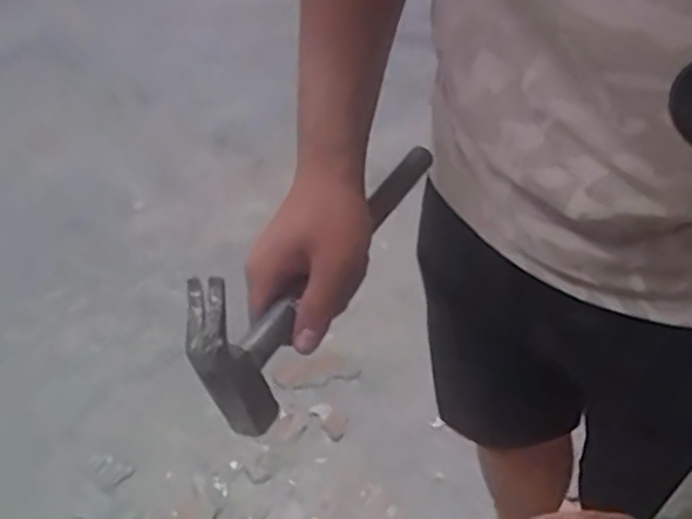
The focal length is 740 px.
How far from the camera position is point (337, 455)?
1424mm

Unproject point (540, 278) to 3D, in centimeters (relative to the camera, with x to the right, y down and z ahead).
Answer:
(16.4, 1.6, 62.5)

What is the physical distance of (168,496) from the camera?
1394 millimetres

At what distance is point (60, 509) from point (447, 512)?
2.380ft

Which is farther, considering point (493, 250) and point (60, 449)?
point (60, 449)

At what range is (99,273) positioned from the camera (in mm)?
2001

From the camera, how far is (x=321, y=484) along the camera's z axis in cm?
138.4

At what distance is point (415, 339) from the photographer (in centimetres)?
154.2

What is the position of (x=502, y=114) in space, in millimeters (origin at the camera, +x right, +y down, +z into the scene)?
(100, -92, 471)

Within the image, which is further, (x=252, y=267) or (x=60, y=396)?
(x=60, y=396)

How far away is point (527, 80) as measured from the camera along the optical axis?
0.409 m

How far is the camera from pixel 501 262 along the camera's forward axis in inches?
25.78

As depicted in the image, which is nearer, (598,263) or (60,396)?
(598,263)

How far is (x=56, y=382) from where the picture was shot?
5.459ft

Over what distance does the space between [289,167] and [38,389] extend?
3.379 ft

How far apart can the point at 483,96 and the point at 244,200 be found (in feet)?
5.863

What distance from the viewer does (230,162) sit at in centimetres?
229.7

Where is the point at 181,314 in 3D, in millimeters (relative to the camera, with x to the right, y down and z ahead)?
(-410, 136, 1836)

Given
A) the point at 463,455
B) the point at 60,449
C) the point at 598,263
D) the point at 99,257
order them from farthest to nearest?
the point at 99,257
the point at 60,449
the point at 463,455
the point at 598,263

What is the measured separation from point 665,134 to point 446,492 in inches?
44.10

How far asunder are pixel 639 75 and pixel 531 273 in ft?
1.153

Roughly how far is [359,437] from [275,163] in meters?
1.131

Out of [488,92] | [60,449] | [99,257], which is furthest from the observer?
[99,257]
